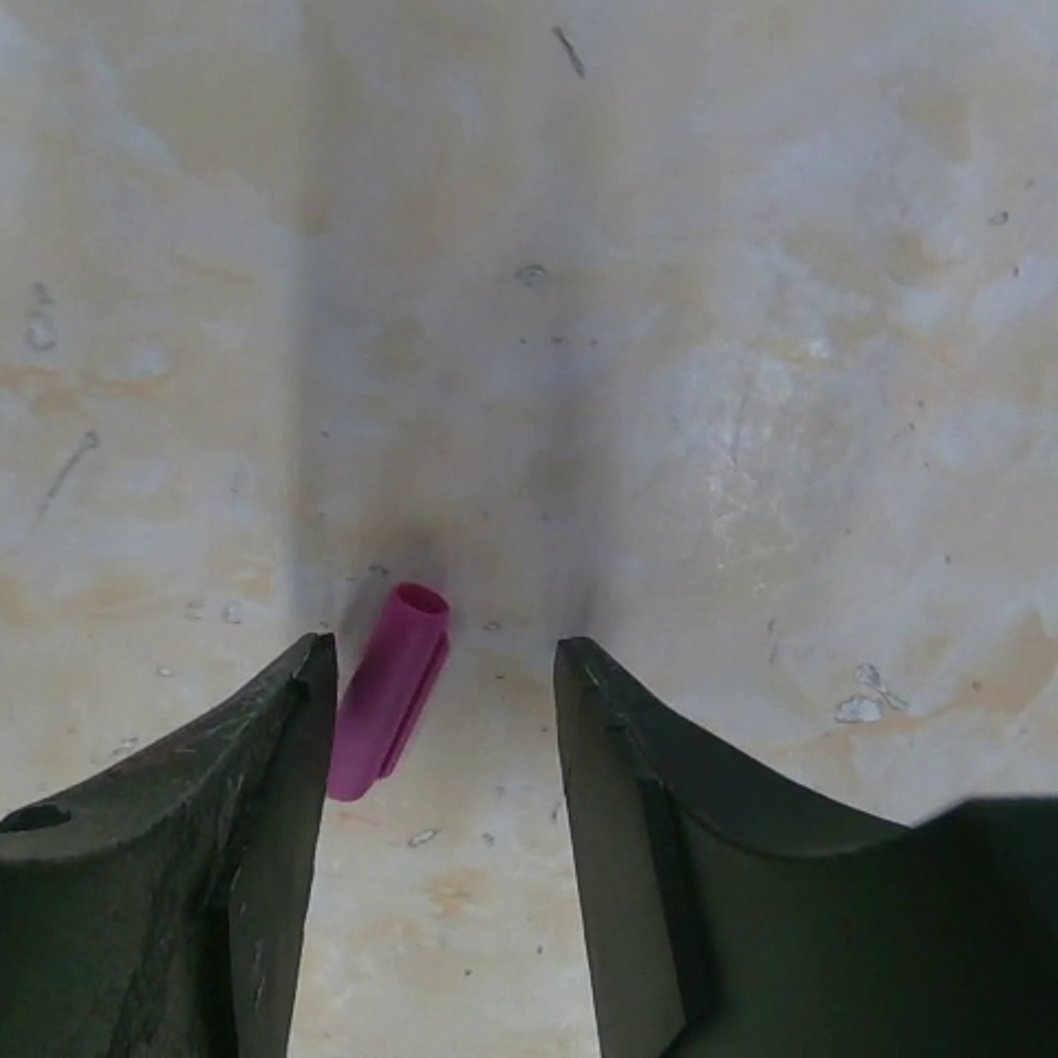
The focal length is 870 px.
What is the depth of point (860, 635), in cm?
14.9
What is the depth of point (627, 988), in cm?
8.9
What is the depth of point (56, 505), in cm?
14.9
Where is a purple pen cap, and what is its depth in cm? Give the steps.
Pixel: (408, 644)
Opposite edges: (350, 679), (420, 711)
Size in pixels = √((420 − 350)² + (711 − 679)²) = 77 px
Physical size ≈ 1.4 cm
Distance = focal length × physical size ÷ size in pixels = 870 × 1.4 ÷ 77 = 15.8 cm
